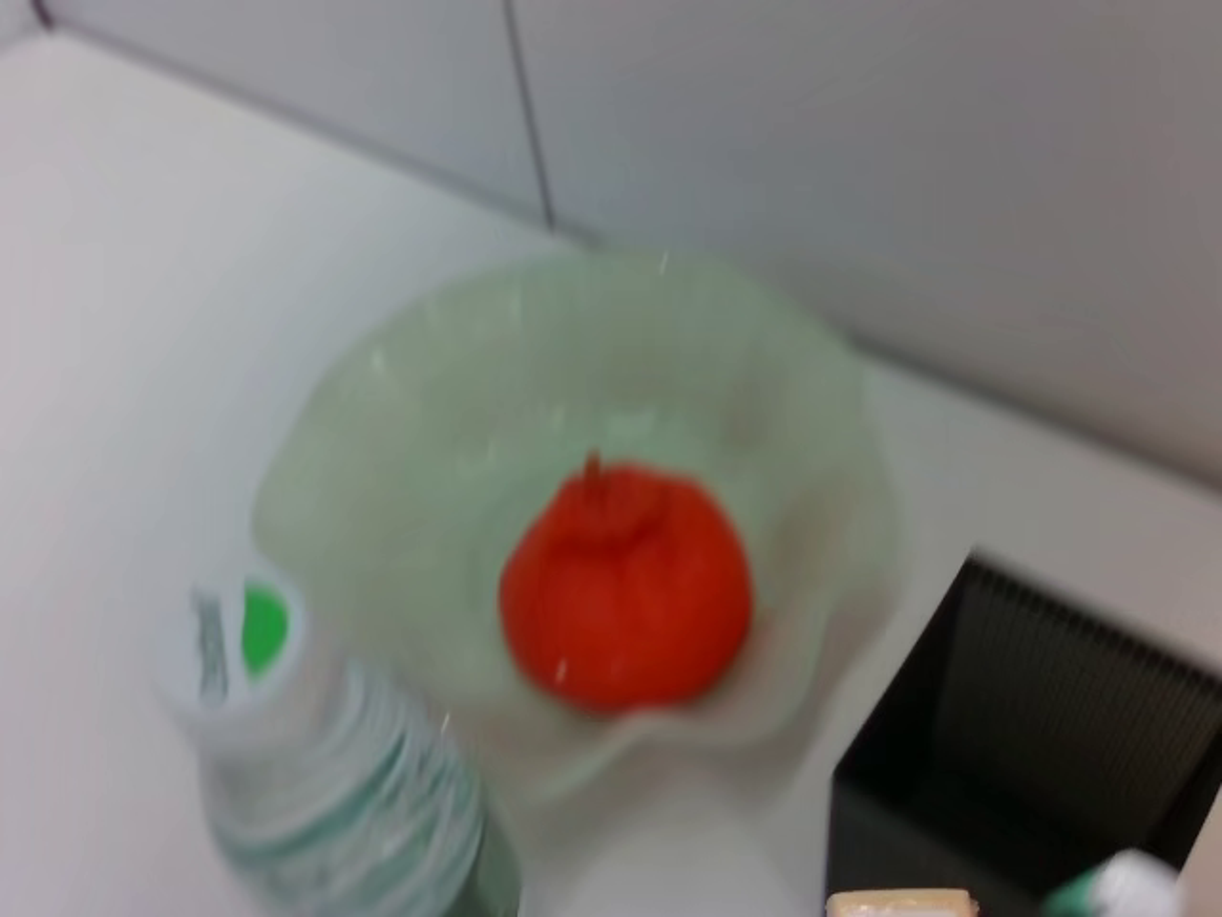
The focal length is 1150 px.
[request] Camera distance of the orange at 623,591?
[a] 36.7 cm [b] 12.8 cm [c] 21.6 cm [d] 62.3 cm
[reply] a
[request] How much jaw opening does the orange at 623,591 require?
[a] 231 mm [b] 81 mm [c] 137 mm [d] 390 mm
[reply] b
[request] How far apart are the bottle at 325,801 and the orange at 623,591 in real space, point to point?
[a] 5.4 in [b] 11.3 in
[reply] a
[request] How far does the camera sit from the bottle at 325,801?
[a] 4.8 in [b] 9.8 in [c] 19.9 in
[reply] b
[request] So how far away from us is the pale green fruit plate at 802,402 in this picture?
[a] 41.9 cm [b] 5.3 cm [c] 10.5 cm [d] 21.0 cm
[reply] a
